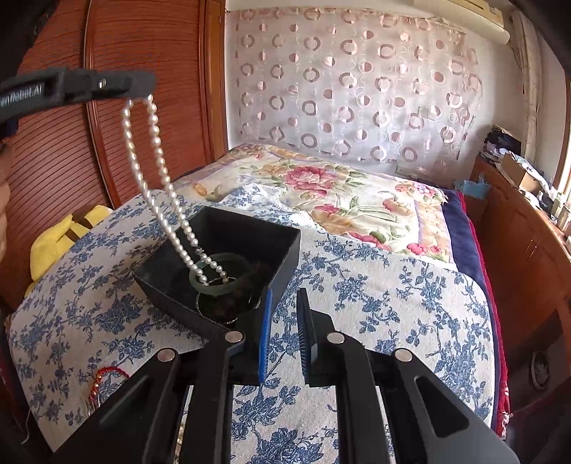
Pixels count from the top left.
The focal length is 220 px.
> From where this photo was taken, how far away is the spot at pixel 378,185 (m)?
1.076 meters
> How far away from the viewer does the spot at pixel 279,312 sit (m)?
0.217 meters
> In this picture, how far from the camera is the spot at pixel 172,338 (m)?
0.186 meters
> Less than 2 meters from the camera: is that where the spot at pixel 344,220 is?
Yes
> Measure the straight-line distance from the spot at pixel 279,312 to the spot at pixel 409,359. Use m.
0.167 meters
> i need the depth for the spot at pixel 409,359
Use m.
0.061 meters
> The spot at pixel 439,181 is how far from the camera (m)?
1.592 meters
> i need the depth for the spot at pixel 241,202
Use m.
0.830 meters
